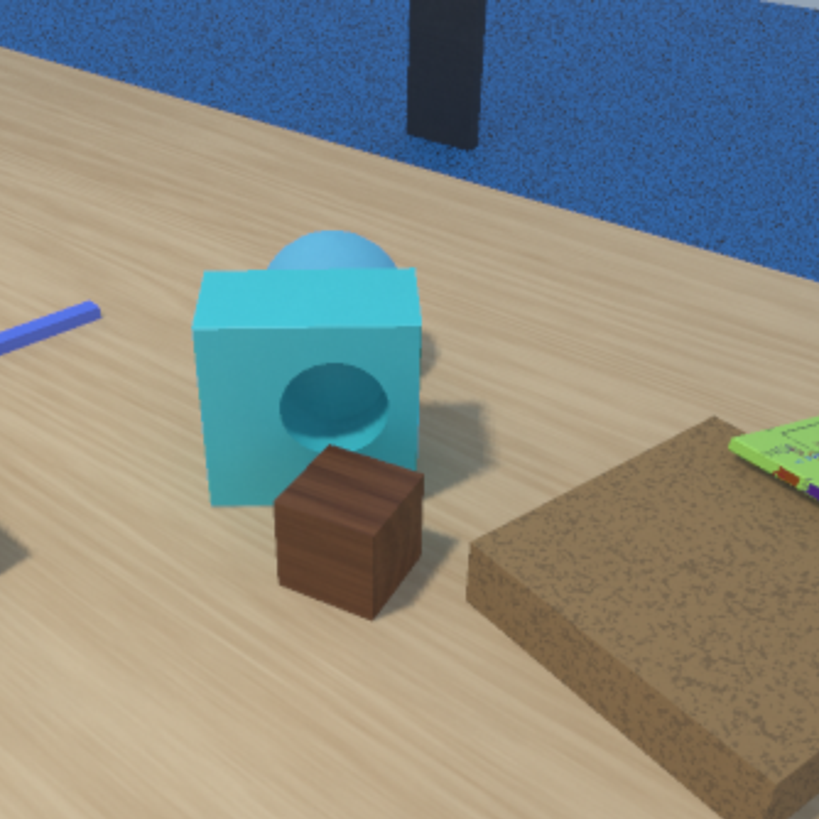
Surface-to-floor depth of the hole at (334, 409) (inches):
0.8 inches
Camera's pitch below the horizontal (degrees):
34°
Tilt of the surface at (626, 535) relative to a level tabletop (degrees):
0°
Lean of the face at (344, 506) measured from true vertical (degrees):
90°
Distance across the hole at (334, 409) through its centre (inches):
1.3 inches
